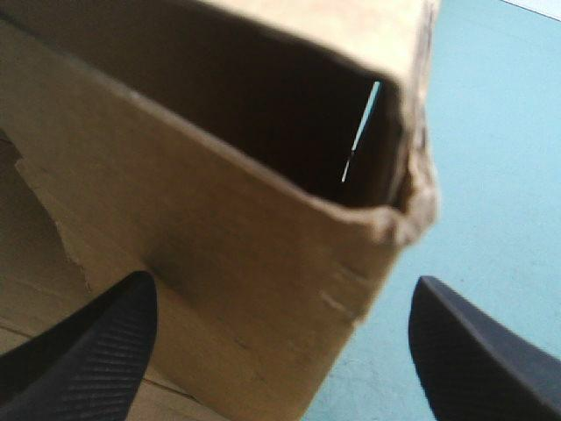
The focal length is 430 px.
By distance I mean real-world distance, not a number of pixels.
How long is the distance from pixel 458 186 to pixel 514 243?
0.048 metres

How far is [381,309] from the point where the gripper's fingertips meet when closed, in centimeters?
12.9

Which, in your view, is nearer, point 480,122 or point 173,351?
point 173,351

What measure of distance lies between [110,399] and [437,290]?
79 millimetres

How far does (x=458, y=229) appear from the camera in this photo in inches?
10.57

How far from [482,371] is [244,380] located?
8.8cm

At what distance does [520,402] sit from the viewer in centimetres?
7.1

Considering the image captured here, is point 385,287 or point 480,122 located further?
point 480,122

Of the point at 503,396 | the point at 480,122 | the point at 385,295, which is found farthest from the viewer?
the point at 480,122

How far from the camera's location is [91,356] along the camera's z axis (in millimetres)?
84

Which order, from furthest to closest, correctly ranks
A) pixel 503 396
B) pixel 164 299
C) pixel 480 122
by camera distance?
pixel 480 122
pixel 164 299
pixel 503 396

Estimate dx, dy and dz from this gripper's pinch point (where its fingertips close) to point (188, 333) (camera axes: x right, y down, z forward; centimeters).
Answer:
(-3.2, 1.5, 2.2)

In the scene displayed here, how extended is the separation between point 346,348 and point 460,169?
5.94 inches

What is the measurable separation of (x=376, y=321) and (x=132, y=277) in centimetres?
15.6

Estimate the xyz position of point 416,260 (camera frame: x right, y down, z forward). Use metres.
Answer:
(0.080, 0.041, 0.254)

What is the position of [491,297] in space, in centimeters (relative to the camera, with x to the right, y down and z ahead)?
(11.8, 6.0, 24.4)

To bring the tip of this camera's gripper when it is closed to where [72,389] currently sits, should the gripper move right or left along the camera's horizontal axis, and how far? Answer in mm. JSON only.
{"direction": "left", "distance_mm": 38}

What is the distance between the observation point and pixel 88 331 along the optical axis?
86 mm

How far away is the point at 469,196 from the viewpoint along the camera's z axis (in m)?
0.285

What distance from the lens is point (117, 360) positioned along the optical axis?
97 millimetres

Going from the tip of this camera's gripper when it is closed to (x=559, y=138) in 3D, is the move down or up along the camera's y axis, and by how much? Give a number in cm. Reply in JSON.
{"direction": "up", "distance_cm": 7.1}

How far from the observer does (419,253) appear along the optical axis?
257mm

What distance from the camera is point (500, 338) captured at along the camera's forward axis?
0.286 feet

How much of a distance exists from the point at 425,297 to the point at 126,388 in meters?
0.076

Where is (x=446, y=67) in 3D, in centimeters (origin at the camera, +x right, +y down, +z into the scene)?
(13.8, -10.2, 36.2)

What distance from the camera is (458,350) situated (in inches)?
3.70

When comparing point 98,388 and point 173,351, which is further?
point 173,351
